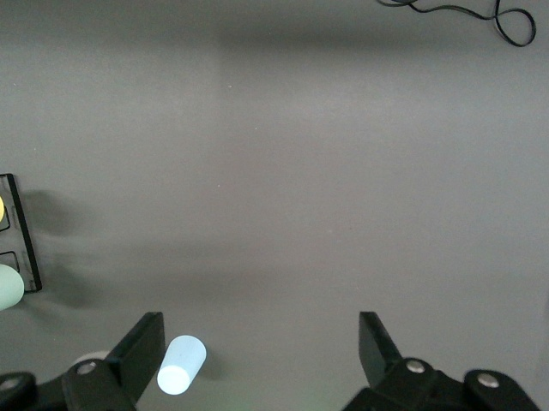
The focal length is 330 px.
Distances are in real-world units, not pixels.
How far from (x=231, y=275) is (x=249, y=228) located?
0.098 metres

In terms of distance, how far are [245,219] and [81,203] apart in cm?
30.3

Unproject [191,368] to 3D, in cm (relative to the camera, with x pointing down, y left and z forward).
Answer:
(28.8, 15.1, 58.5)

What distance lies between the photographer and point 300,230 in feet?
1.989

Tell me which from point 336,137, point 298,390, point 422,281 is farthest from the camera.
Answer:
point 298,390

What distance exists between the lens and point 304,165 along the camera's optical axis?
585 millimetres

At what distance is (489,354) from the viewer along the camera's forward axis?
0.647 meters

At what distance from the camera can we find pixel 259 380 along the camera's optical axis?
0.662m

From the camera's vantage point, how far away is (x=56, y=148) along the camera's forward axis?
584mm

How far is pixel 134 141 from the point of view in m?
0.581

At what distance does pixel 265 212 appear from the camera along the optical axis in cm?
60.0

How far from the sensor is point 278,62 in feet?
1.819

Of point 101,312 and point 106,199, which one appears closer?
point 106,199

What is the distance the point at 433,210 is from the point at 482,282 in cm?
17.5

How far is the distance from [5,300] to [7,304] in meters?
0.014

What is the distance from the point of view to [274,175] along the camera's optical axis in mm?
588

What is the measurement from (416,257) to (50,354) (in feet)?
2.434

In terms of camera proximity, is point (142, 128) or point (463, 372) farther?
point (463, 372)

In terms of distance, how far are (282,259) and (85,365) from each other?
20.39 inches

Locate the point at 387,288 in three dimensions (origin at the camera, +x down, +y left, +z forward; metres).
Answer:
(0.154, -0.208, 0.624)

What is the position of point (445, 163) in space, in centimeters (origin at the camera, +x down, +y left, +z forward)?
(-7.6, -29.7, 58.1)

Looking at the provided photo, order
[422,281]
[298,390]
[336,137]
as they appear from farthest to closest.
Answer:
[298,390], [422,281], [336,137]
